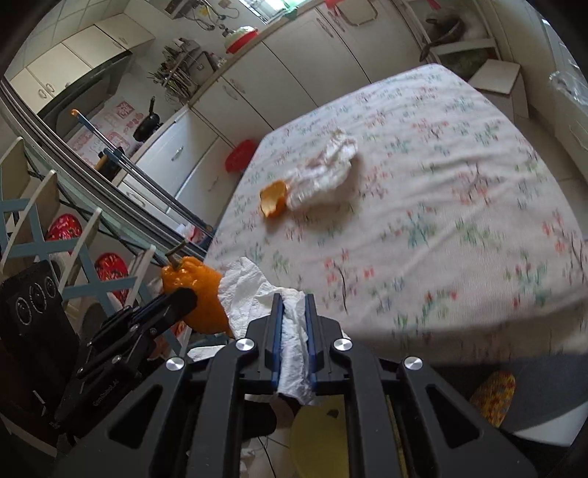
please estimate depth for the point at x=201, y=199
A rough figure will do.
135 centimeters
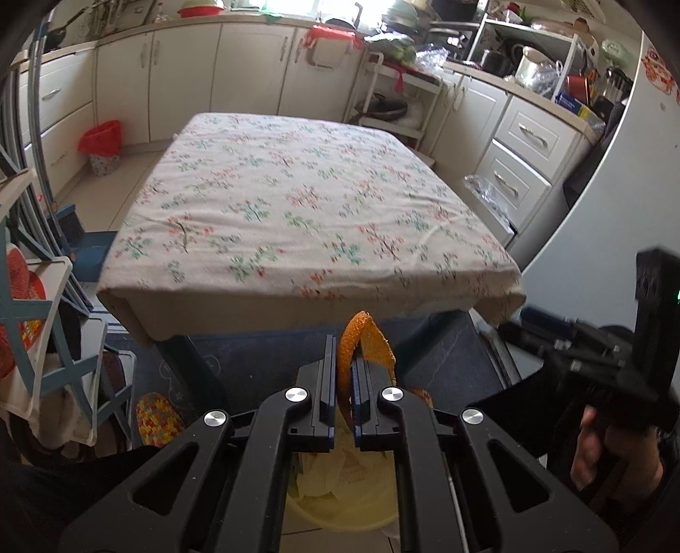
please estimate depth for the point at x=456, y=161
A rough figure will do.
102 centimeters
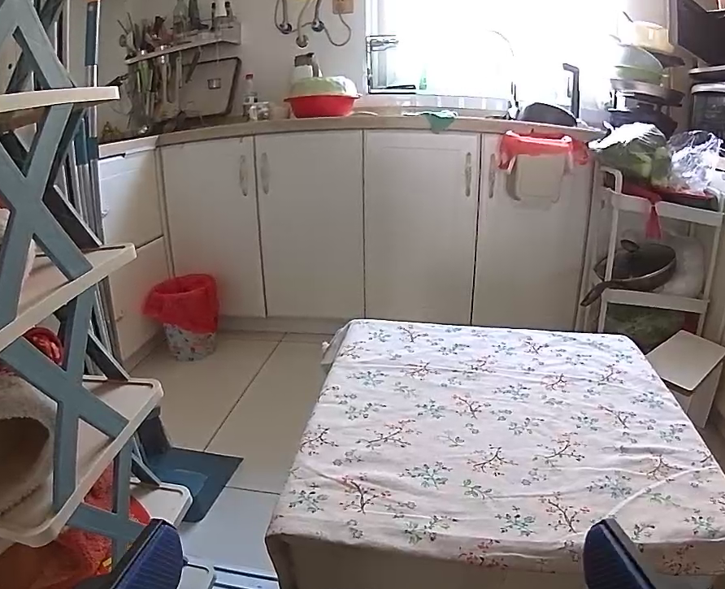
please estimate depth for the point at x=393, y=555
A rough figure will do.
39 centimeters
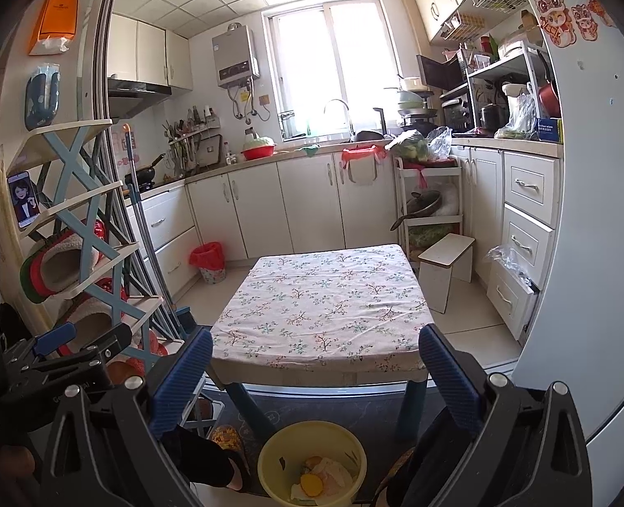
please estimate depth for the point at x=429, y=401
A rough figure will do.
67 centimeters
